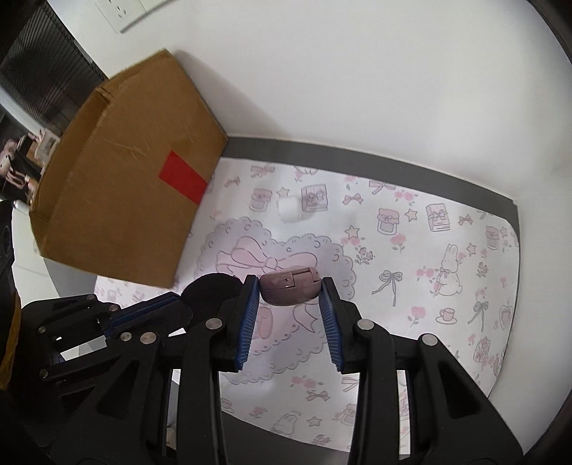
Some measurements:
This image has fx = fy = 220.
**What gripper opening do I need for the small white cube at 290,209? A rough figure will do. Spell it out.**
one inch

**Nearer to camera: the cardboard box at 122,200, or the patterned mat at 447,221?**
the cardboard box

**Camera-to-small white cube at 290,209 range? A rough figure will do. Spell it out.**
eleven inches

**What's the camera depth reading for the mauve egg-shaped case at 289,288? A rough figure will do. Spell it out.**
four inches

